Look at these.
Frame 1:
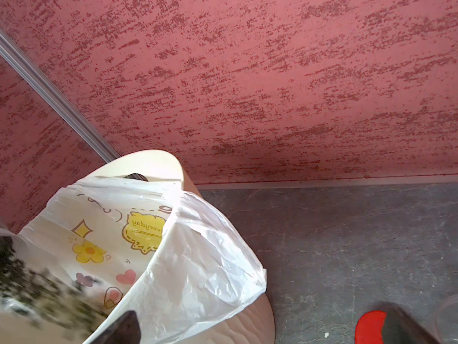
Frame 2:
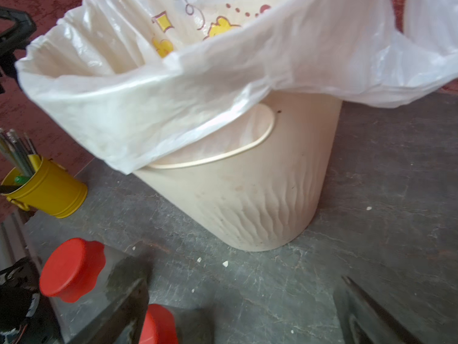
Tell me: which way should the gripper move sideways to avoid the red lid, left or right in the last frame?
Right.

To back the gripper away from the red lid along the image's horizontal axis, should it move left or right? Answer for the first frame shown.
Left.

